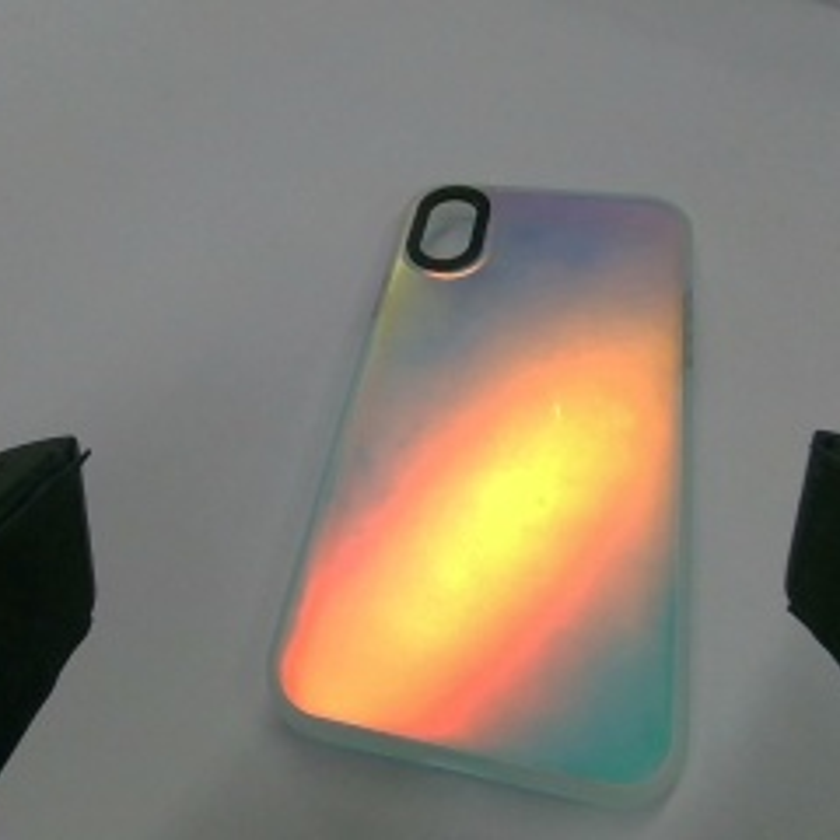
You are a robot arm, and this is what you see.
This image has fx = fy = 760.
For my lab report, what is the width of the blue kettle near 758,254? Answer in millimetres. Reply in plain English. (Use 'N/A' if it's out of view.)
N/A
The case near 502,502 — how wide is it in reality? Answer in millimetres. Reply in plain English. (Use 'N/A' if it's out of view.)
About 76 millimetres, judging by the image.
